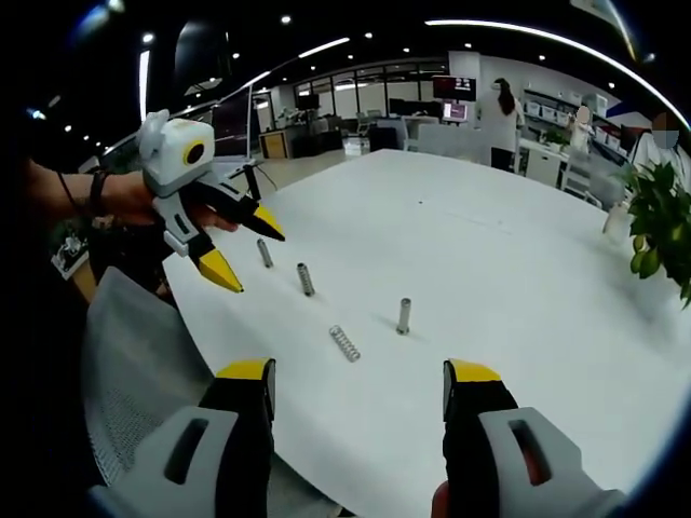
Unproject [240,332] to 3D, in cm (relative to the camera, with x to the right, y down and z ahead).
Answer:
(-17.1, 10.4, 30.2)

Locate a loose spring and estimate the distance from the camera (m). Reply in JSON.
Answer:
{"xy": [344, 342], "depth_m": 0.276}

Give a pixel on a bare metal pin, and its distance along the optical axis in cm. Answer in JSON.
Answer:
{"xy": [404, 316], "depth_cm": 26.1}

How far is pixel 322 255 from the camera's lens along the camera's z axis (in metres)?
0.434

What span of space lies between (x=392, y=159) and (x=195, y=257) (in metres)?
0.999

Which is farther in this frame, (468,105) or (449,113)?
(449,113)

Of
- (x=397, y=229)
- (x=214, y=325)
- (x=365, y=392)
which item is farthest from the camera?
(x=397, y=229)

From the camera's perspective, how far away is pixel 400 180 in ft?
2.378

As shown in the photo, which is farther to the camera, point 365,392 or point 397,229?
point 397,229

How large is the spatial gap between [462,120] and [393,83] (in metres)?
3.125

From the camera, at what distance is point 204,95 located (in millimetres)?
3847

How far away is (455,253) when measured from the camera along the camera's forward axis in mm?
400

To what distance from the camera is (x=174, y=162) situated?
144mm

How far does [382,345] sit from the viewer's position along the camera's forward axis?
0.892 feet

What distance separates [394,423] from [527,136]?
4.852 m

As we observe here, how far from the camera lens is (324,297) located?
0.347 meters

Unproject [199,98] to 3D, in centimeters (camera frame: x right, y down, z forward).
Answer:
(-417.2, -444.5, 382.4)

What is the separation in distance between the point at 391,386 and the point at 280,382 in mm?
132

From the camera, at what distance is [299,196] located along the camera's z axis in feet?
2.272
